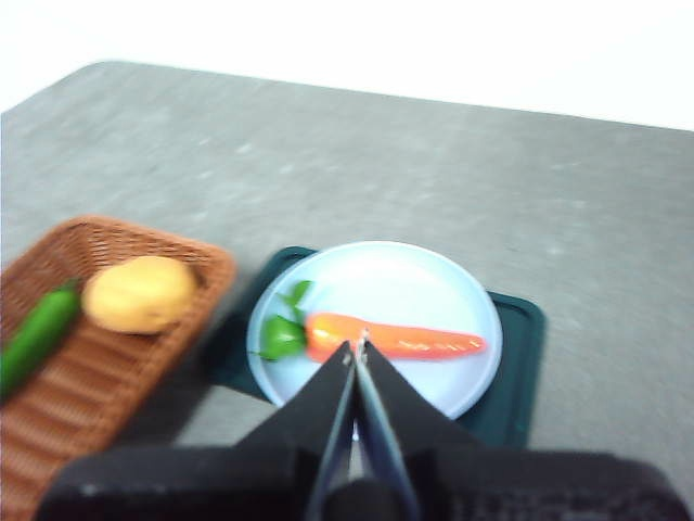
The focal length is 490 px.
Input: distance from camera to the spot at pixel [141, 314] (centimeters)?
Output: about 39.1cm
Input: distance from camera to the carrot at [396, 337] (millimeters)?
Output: about 383mm
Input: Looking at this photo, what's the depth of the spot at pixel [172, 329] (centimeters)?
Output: about 36.4cm
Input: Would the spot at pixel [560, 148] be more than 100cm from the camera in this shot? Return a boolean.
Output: false
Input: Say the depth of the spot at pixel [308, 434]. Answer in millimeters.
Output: about 82mm
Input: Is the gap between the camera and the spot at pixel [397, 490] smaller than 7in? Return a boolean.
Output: true
